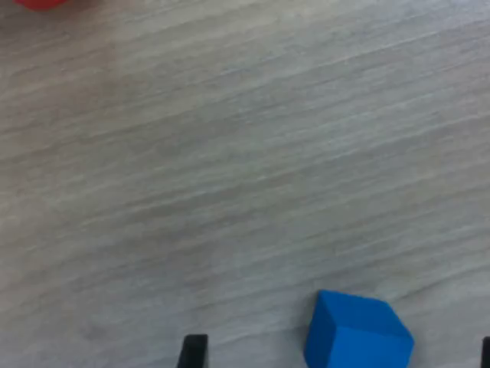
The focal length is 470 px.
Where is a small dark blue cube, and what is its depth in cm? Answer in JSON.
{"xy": [356, 331], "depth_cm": 14.3}
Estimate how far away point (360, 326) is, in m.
0.145
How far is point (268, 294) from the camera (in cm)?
16.6
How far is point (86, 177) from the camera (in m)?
0.152
